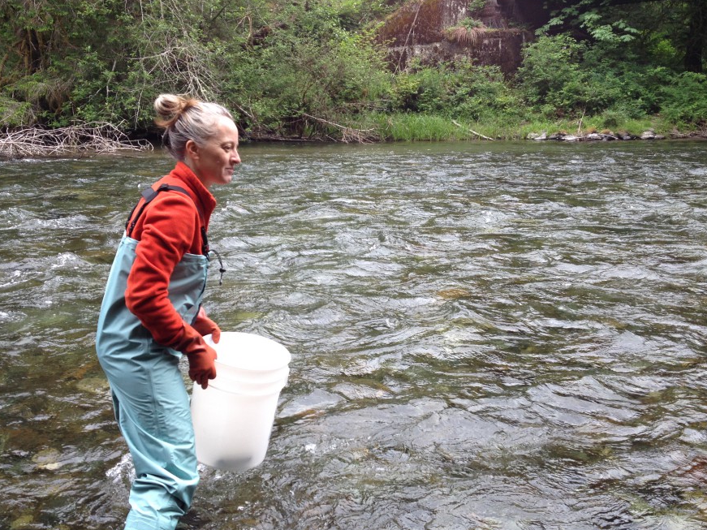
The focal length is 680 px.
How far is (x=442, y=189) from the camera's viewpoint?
419 inches

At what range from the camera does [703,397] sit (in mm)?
3601

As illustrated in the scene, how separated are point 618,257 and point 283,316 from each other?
3.41 metres

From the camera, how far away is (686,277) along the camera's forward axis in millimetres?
5785

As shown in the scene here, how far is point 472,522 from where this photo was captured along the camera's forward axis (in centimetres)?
259

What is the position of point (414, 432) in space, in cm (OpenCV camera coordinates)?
(30, 82, 331)

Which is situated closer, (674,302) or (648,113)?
(674,302)

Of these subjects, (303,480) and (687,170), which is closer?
(303,480)

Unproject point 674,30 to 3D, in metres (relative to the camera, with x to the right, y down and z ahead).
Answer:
(12.41, -9.07, 26.65)

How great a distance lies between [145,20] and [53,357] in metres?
13.2

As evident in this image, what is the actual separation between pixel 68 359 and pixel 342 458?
6.40ft

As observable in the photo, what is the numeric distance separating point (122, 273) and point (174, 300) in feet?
0.64

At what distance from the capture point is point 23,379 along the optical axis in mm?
3742

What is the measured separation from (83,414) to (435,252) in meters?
4.11

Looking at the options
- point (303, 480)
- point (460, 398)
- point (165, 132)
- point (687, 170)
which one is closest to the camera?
point (165, 132)

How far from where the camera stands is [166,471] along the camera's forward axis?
7.26 feet

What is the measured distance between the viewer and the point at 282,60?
18.7 m

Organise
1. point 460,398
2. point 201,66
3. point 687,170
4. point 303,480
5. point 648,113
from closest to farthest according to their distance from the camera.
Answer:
1. point 303,480
2. point 460,398
3. point 687,170
4. point 201,66
5. point 648,113

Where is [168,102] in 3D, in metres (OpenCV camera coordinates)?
(-0.62, -0.54, 2.27)

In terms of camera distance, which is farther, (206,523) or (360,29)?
(360,29)

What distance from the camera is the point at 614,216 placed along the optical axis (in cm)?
847

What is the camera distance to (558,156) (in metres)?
15.5

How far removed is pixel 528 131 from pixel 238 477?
67.9ft
